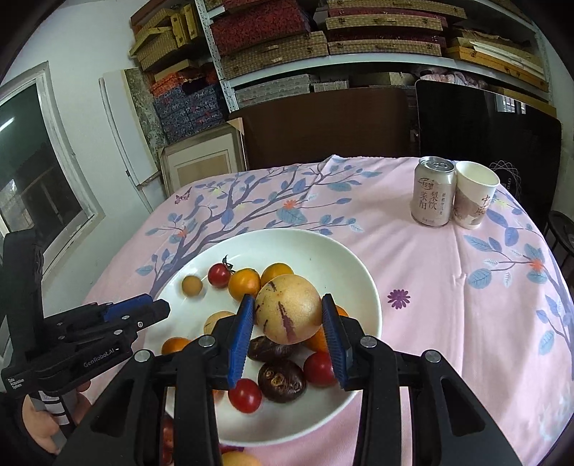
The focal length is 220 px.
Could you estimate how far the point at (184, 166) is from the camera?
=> 47.0 inches.
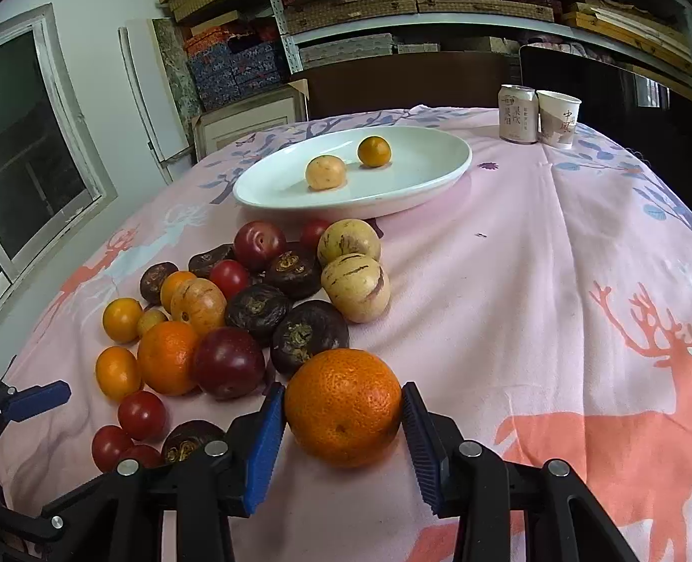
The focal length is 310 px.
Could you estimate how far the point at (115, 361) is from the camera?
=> 6.2 inches.
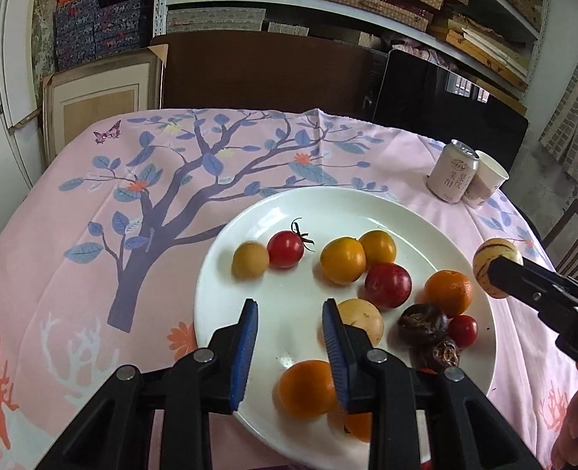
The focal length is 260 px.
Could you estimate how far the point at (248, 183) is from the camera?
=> 12.1 inches.
